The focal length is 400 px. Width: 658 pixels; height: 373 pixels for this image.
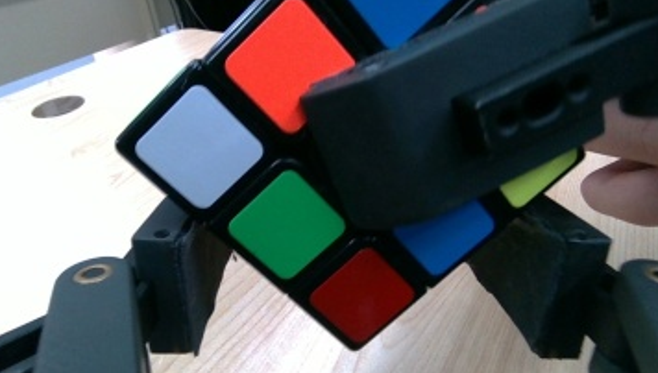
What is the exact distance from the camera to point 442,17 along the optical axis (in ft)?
0.250

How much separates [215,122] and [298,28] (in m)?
0.020

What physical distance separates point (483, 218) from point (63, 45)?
6.012ft

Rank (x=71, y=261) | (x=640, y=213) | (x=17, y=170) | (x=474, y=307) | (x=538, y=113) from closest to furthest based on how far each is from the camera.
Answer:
(x=538, y=113), (x=640, y=213), (x=474, y=307), (x=71, y=261), (x=17, y=170)

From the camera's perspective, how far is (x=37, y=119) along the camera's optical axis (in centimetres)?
36.5

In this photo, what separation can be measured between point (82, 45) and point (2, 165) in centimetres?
153.8

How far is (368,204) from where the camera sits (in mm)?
62

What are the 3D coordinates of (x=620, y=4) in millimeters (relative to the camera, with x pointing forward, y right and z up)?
(57, 40, 25)

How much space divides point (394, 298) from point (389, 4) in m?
0.062

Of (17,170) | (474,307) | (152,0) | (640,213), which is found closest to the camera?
(640,213)

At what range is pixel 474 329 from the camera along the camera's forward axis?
0.593 ft

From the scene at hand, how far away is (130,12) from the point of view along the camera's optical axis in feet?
5.501

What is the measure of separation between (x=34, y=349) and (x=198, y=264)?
30 millimetres

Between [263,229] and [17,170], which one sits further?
[17,170]

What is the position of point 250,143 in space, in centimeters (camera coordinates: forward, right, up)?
(6.6, -1.3, 0.7)

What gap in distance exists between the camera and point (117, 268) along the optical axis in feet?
0.226

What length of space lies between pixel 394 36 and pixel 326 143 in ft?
0.095

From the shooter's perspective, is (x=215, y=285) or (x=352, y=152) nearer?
(x=352, y=152)

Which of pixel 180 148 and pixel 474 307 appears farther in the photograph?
pixel 474 307

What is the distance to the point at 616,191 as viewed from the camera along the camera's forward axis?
0.401 feet

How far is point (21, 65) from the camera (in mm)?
1369

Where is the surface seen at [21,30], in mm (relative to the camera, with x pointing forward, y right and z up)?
(1339, -1079, 548)

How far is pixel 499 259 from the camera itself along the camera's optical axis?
92mm
